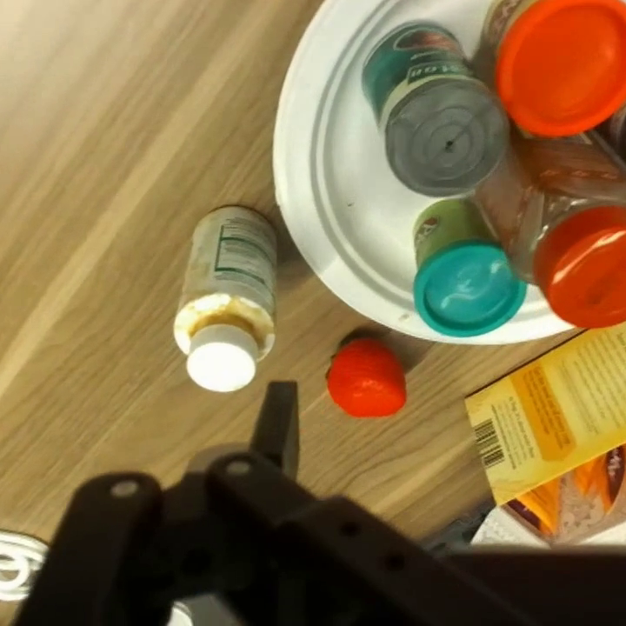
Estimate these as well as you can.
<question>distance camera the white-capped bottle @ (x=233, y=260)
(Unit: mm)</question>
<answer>approximately 273 mm</answer>
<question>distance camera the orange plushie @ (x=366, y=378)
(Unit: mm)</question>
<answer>approximately 340 mm</answer>
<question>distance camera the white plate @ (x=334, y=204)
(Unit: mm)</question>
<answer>approximately 302 mm</answer>
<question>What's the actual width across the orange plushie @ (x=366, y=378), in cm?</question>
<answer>approximately 4.2 cm</answer>
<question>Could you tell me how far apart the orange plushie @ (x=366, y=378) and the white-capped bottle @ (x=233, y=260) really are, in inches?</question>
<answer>approximately 4.2 in</answer>
